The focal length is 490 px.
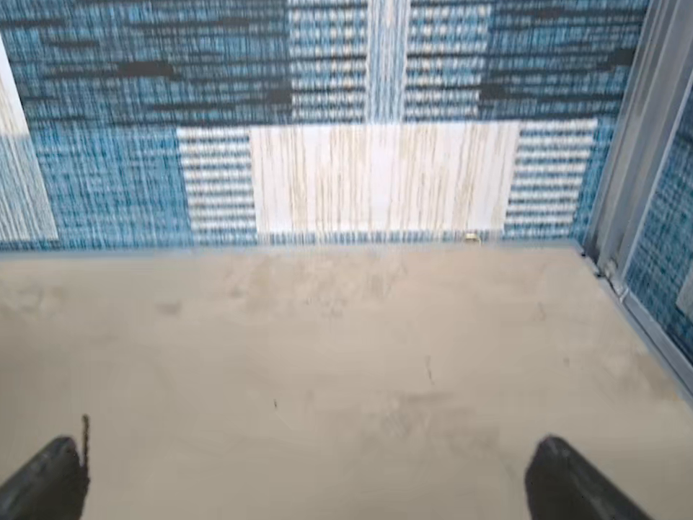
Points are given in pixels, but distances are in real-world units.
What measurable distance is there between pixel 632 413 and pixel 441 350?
0.125 m

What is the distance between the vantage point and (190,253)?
0.473 meters

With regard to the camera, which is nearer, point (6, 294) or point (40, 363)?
point (40, 363)

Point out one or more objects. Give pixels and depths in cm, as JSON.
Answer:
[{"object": "patterned wall", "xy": [298, 67], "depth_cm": 42.1}]

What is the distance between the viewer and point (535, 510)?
106mm

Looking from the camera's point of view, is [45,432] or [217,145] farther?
[217,145]

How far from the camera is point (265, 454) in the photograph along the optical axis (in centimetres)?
31.9

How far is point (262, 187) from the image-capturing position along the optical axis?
1.591 feet

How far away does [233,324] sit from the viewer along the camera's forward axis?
1.320ft

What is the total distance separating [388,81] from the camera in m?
0.432

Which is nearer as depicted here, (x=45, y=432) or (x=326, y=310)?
(x=45, y=432)

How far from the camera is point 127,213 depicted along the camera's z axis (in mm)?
491

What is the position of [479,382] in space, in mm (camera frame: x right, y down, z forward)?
(93, 79, 368)

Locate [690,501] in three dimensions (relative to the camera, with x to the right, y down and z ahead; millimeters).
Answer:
(192, 124, 310)

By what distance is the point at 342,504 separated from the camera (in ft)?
0.978

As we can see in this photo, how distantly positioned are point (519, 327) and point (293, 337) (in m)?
0.179

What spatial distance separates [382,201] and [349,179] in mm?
41

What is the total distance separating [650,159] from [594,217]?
0.075m
